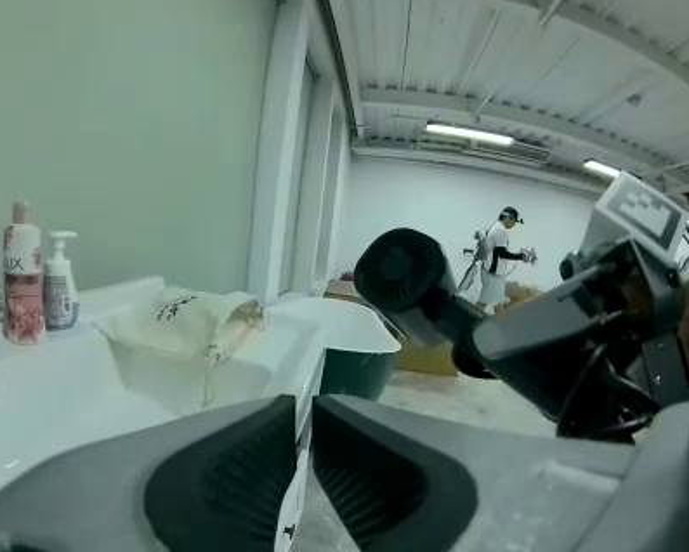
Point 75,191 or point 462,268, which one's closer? point 75,191
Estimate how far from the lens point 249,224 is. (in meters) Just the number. 1.43
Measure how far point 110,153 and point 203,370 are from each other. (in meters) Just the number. 0.64
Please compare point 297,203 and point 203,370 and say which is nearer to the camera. point 203,370
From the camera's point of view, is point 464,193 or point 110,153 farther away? point 464,193
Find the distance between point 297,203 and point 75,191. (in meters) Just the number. 1.93
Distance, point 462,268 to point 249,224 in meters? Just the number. 3.99
